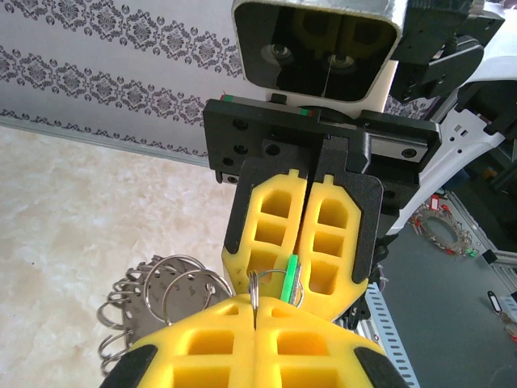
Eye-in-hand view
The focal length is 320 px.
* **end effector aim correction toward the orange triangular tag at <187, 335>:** not in the image
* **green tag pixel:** <290, 279>
